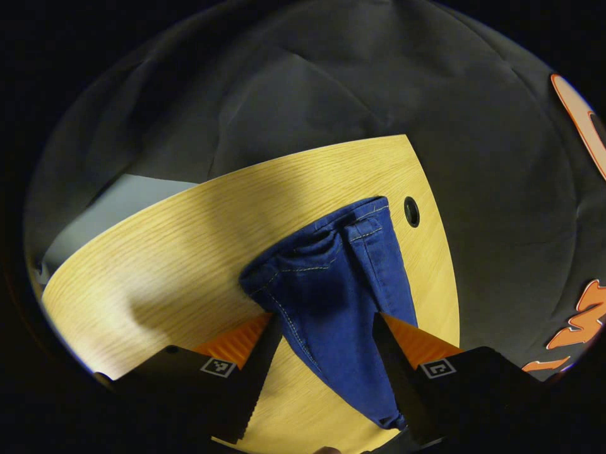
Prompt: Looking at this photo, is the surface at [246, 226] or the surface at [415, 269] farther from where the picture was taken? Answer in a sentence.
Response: When the surface at [246, 226] and the surface at [415, 269] are compared by camera distance, the farther is the surface at [415, 269].

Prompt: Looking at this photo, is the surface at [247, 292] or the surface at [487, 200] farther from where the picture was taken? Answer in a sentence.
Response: When the surface at [247, 292] and the surface at [487, 200] are compared by camera distance, the farther is the surface at [487, 200].

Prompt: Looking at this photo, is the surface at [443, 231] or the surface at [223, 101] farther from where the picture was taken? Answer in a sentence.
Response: When the surface at [443, 231] and the surface at [223, 101] are compared by camera distance, the farther is the surface at [223, 101].

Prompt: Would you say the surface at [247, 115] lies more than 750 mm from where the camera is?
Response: no

